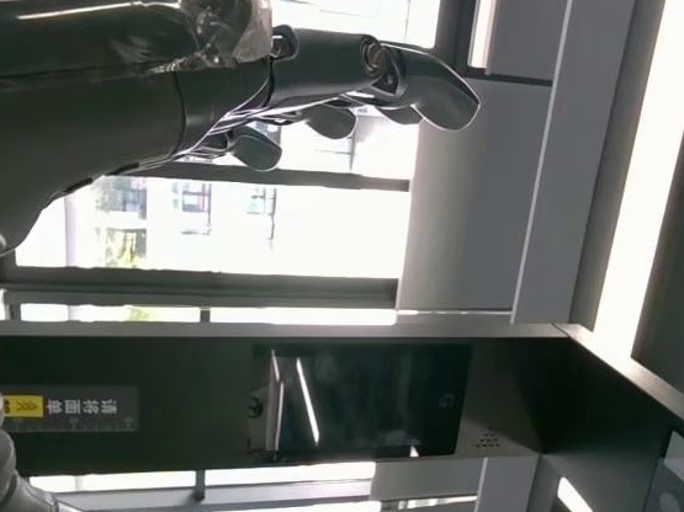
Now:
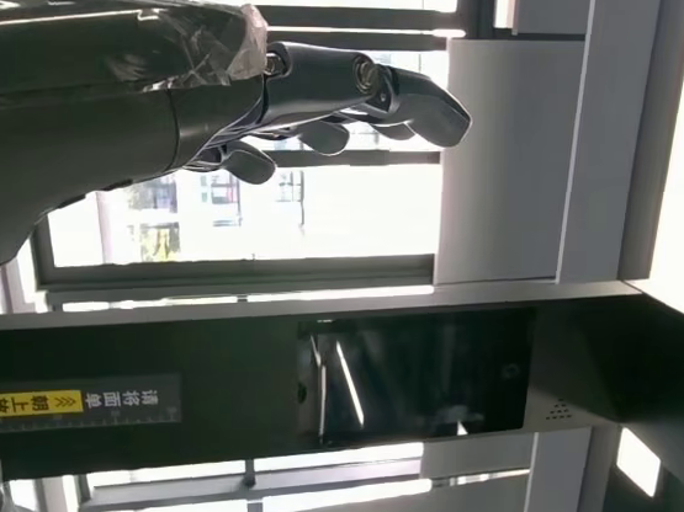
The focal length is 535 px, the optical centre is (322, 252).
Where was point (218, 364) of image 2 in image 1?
[177, 379]
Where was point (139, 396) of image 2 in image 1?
[99, 405]
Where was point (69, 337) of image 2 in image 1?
[36, 346]
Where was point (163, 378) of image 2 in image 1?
[123, 389]
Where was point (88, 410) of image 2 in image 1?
[48, 416]
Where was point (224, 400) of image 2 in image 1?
[181, 413]
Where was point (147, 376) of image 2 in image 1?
[108, 386]
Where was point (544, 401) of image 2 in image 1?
[475, 430]
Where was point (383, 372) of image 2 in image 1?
[331, 395]
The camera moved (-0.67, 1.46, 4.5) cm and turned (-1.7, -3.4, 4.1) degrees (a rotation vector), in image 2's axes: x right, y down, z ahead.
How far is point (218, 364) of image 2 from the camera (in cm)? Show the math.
In image 1: (177, 379)
Lens distortion: small
Corrected for the turn = (177, 379) rotated by (1.7, 3.4, -4.1) degrees = (220, 369)
Shift in y = 369 - 364 = 5 px, too small to triangulate
Depth: about 48.3 cm
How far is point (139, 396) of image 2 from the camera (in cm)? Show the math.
In image 1: (99, 405)
Lens distortion: small
Corrected for the turn = (99, 405) rotated by (1.7, 3.4, -4.1) degrees = (148, 399)
Shift in x = 148 - 139 = 9 px, too small to triangulate
Depth: about 48.6 cm
